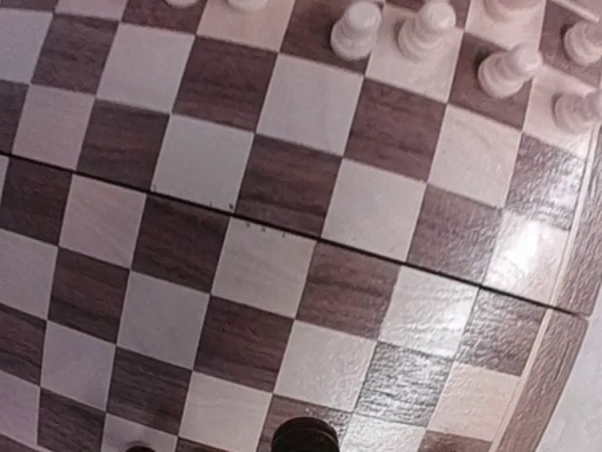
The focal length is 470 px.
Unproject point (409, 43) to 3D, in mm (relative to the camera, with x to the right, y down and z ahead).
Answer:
(37, -63, 151)

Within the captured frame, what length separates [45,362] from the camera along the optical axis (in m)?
0.163

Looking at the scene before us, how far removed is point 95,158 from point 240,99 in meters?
0.056

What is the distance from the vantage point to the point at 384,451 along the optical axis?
0.165 meters

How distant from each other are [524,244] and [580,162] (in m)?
0.041

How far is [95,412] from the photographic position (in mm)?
165

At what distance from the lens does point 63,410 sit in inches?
6.48

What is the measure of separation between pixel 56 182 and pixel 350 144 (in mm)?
108

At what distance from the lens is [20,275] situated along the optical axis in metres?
0.161

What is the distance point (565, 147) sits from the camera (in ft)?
0.520

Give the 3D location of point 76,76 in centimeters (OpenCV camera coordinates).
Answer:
(-8.3, -5.7, 15.6)

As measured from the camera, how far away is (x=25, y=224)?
6.27 inches

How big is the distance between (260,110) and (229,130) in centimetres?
1.2

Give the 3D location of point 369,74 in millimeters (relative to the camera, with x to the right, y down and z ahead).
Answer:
(24, -53, 157)

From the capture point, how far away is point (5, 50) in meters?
0.155

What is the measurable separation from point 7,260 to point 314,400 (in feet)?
0.431

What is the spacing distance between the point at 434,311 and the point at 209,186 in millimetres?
90

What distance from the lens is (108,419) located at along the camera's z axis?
165 millimetres
